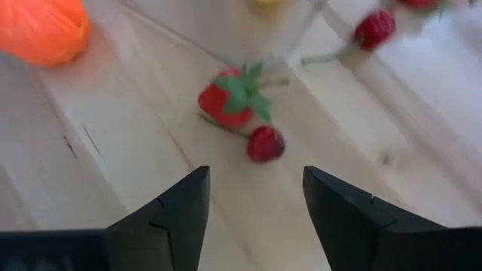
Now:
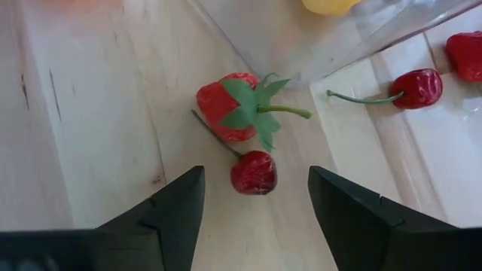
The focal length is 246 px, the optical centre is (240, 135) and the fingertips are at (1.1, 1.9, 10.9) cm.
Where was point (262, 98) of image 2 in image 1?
[248, 83]
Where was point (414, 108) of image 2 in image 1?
[379, 45]
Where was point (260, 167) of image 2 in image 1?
[266, 138]
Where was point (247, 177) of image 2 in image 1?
[259, 149]
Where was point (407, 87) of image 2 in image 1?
[365, 31]
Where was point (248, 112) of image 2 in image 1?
[241, 97]
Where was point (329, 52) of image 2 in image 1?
[290, 27]
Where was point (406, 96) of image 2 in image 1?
[368, 38]
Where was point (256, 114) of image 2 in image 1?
[248, 97]
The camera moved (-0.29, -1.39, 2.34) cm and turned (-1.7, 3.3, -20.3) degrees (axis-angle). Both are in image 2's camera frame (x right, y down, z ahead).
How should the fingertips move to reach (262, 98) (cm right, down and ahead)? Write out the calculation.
Same point in image 1: (248, 83)
Lens distortion: small
Corrected for the turn = (248, 83) rotated by (1.7, -3.3, 20.3) degrees = (253, 79)
Parallax in y = 79 - 98 = -19 px
Pixels from centre = 79 - 135 = -56 px
Depth = (focal length · move down - pixels from centre · move ahead) / parallax = (246 · (-1.39) - (-56) · 2.34) / (-19) = (-341.94 - (-131.04)) / (-19) = -210.9 / (-19) = 11.1 cm
Right of the camera = (x - centre x) · depth / focal length = (262 - 240) · 11.1 / 246 = 1.0 cm
Down from the camera = (y - centre y) · depth / focal length = (98 - 135) · 11.1 / 246 = -1.7 cm
From the fingertips = (right, down, depth) - fingertips = (1.0, -1.7, 11.1) - (1.1, 1.9, 10.9) = (-0.1, -3.6, 0.2) cm
Would the fingertips close on that exact spot? no
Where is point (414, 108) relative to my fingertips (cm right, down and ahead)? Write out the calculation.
Same point in image 1: (379, 45)
Lens distortion: small
Corrected for the turn = (379, 45) rotated by (1.7, -3.3, 20.3) degrees = (385, 90)
Parallax in x = 385 - 414 = -29 px
Pixels from centre = 385 - 240 = 145 px
Depth = (focal length · move right - pixels from centre · move ahead) / parallax = (246 · (-0.29) - 145 · 2.34) / (-29) = (-71.34 - 339.3) / (-29) = -410.64 / (-29) = 14.2 cm
Right of the camera = (x - centre x) · depth / focal length = (414 - 240) · 14.2 / 246 = 10.0 cm
Down from the camera = (y - centre y) · depth / focal length = (108 - 135) · 14.2 / 246 = -1.6 cm
From the fingertips = (right, down, depth) - fingertips = (10.0, -1.6, 14.2) - (1.1, 1.9, 10.9) = (8.9, -3.5, 3.3) cm
Would the fingertips close on that exact spot? no
